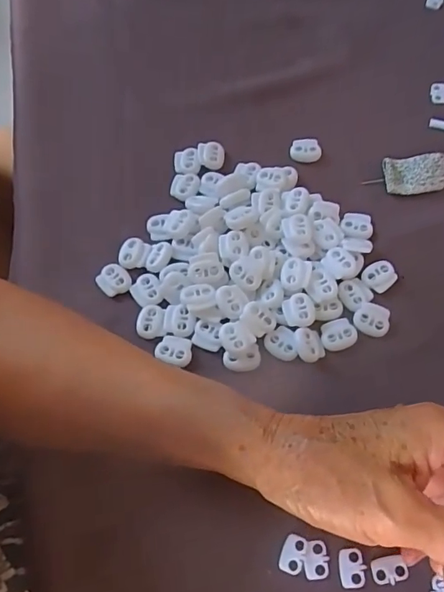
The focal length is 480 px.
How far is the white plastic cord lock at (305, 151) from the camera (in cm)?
35.2
